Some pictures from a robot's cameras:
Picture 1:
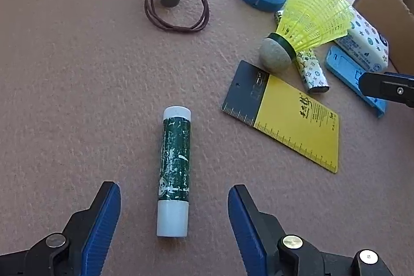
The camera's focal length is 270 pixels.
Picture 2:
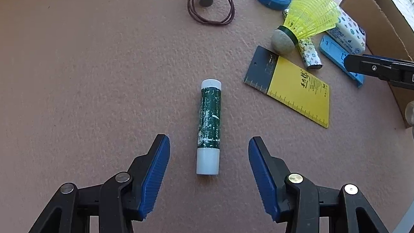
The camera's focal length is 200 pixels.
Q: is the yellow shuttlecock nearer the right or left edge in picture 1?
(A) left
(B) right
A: B
